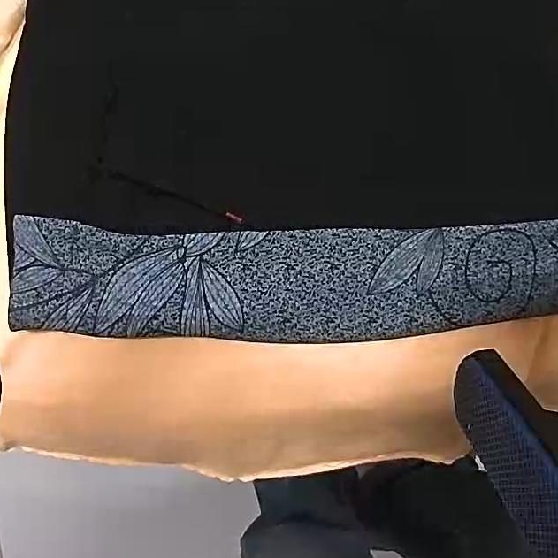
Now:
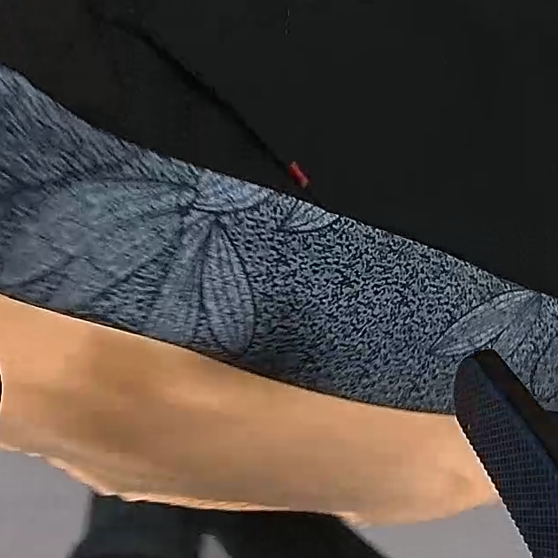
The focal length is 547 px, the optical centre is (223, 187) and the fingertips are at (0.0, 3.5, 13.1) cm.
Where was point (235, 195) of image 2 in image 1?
[205, 241]
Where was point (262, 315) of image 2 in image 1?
[243, 301]
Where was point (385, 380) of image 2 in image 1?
[345, 320]
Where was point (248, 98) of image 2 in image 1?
[192, 188]
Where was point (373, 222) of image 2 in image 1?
[291, 227]
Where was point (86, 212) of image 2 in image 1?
[132, 279]
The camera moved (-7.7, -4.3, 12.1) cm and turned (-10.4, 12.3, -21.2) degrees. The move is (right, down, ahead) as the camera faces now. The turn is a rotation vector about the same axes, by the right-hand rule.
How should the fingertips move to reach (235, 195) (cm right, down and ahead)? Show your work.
Same point in image 1: (205, 241)
Lens distortion: small
Without the rotation = (205, 241) rotated by (10.4, -12.3, 21.2) degrees = (87, 111)
Disparity in x = 87 - 235 = -148 px
Pixels from centre = 87 - 223 = -136 px
Depth = (focal length * move right - pixels from centre * move ahead) / disparity = (547 * (-7.7) - (-136) * 12.1) / (-148) = (-4211.9 - (-1645.6)) / (-148) = -2566.3 / (-148) = 17.3 cm
Right of the camera = (x - centre x) * depth / focal length = (235 - 223) * 17.3 / 547 = 0.4 cm
Down from the camera = (y - centre y) * depth / focal length = (195 - 187) * 17.3 / 547 = 0.3 cm
Offset = (right, down, depth) - fingertips = (0.4, 0.3, 17.3) - (0.0, 3.5, 13.1) = (0.4, -3.2, 4.2) cm
Is that point where the fingertips would close? no
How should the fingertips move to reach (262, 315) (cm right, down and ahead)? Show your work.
Same point in image 1: (243, 301)
Lens distortion: small
Without the rotation = (243, 301) rotated by (10.4, -12.3, 21.2) degrees = (103, 181)
Disparity in x = 103 - 262 = -159 px
Pixels from centre = 103 - 223 = -120 px
Depth = (focal length * move right - pixels from centre * move ahead) / disparity = (547 * (-7.7) - (-120) * 12.1) / (-159) = (-4211.9 - (-1452)) / (-159) = -2759.9 / (-159) = 17.4 cm
Right of the camera = (x - centre x) * depth / focal length = (262 - 223) * 17.4 / 547 = 1.2 cm
Down from the camera = (y - centre y) * depth / focal length = (315 - 187) * 17.4 / 547 = 4.1 cm
Offset = (right, down, depth) - fingertips = (1.2, 4.1, 17.4) - (0.0, 3.5, 13.1) = (1.2, 0.6, 4.3) cm
Is that point where the fingertips would close? no
